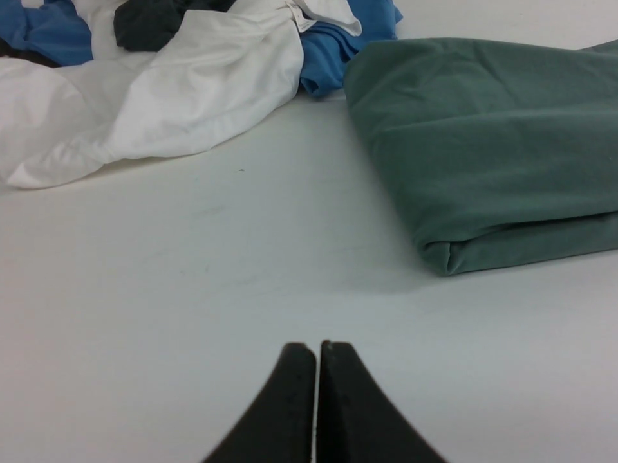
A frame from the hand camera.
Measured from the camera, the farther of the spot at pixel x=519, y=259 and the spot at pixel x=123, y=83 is the spot at pixel x=123, y=83.
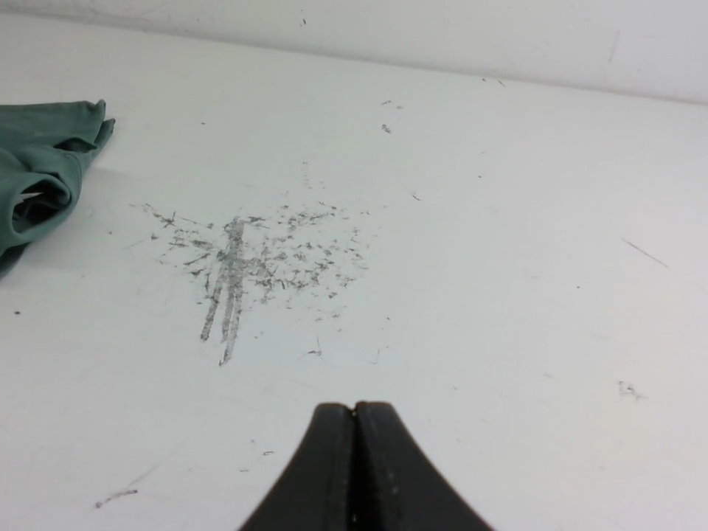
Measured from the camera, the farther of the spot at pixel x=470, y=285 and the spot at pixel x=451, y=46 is the spot at pixel x=451, y=46.
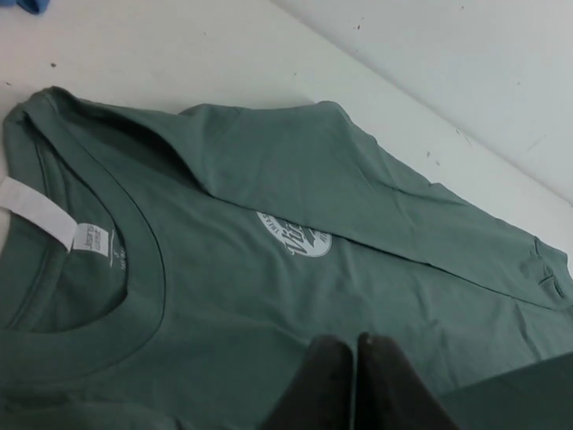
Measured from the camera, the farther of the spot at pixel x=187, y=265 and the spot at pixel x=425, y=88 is the spot at pixel x=425, y=88.
